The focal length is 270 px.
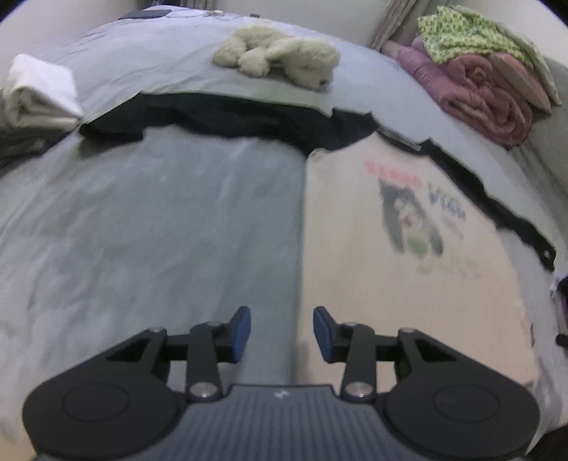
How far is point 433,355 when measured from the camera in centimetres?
8.2

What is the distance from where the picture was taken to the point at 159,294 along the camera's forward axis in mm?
196

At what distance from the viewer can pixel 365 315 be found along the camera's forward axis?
22.9cm

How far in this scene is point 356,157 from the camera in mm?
368

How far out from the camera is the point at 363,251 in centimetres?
27.0

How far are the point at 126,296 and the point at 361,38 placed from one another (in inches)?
103.92

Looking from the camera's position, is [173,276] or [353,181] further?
[353,181]

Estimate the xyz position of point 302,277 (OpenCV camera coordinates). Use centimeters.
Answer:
(2.0, 2.5, 23.6)

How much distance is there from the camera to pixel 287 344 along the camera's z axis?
20.1 cm

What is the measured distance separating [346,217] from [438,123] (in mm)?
646

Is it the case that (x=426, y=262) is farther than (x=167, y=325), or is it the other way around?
(x=426, y=262)

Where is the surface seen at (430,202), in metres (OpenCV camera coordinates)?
(0.231, -0.073, 0.359)

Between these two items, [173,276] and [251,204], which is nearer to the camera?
[173,276]

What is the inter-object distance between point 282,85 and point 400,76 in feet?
2.595

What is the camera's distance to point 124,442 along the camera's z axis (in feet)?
0.126

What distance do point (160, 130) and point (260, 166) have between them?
14.9 centimetres

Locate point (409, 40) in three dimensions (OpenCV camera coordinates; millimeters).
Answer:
(1144, -1856, 1592)

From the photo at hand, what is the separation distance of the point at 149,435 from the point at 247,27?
0.741 m

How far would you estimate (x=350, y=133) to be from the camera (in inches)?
15.47

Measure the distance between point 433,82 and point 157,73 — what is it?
3.354ft

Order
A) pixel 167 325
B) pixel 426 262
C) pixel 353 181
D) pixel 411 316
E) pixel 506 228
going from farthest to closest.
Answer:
pixel 506 228
pixel 353 181
pixel 426 262
pixel 411 316
pixel 167 325

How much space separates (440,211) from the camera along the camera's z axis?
353 millimetres

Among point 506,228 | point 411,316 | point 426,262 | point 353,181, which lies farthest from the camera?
point 506,228
